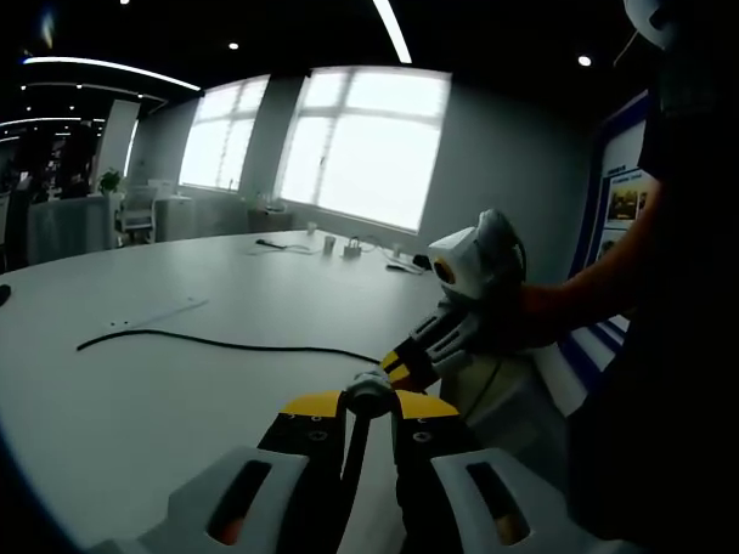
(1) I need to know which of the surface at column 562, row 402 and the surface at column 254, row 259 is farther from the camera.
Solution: the surface at column 562, row 402
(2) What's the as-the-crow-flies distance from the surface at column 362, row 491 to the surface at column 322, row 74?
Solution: 12.2 feet
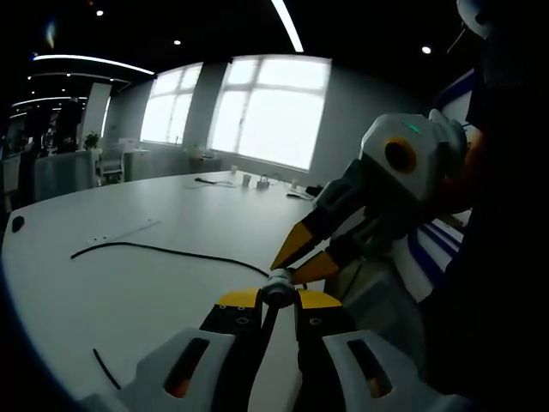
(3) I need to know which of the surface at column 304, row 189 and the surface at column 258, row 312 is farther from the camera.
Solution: the surface at column 304, row 189
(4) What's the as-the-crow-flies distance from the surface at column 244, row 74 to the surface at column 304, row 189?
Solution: 7.7 feet
